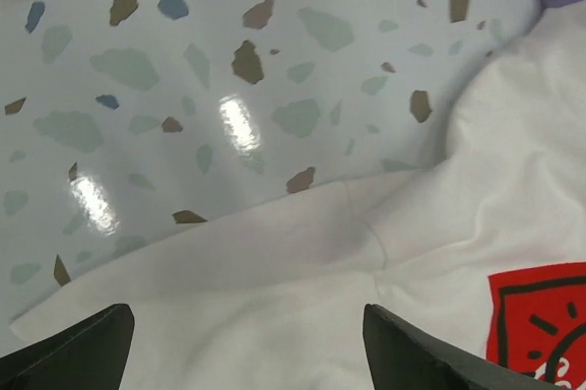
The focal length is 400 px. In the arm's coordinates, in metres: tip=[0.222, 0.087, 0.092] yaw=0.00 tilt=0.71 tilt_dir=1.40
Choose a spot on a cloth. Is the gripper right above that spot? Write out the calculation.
Cloth: at (246, 386)
Where the gripper would land: (229, 267)
Offset right in the image ≈ 0.010 m
Offset up in the image ≈ -0.075 m
Image right, in the arm's axes = (cos(yaw), sin(yaw)) = (cos(0.00), sin(0.00)) = (1.000, 0.000)
Image up, in the arm's axes = (-sin(yaw), cos(yaw)) = (0.000, 1.000)
Move = offset right × image right + offset up × image up = 0.010 × (1.000, 0.000) + (-0.075) × (0.000, 1.000) = (0.010, -0.075) m
New position = tip + move = (0.222, 0.087) + (0.010, -0.075) = (0.232, 0.012) m
Distance to move = √(0.010² + (-0.075)²) = 0.076 m
Lined up (within 0.02 m)? 0.076 ≥ 0.02, so no
